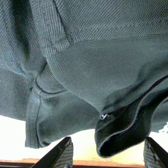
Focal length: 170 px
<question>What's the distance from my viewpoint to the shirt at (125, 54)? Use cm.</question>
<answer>Roughly 10.1 centimeters.</answer>
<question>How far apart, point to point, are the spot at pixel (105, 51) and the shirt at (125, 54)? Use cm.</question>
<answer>Roughly 1.3 centimeters.</answer>
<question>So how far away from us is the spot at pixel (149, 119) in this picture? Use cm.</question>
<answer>Roughly 14.5 centimeters.</answer>
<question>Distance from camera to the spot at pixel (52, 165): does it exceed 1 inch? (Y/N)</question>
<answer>Y.</answer>
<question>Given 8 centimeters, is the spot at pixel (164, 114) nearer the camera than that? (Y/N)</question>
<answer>N.</answer>
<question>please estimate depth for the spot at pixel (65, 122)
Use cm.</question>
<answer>Roughly 17.9 centimeters.</answer>
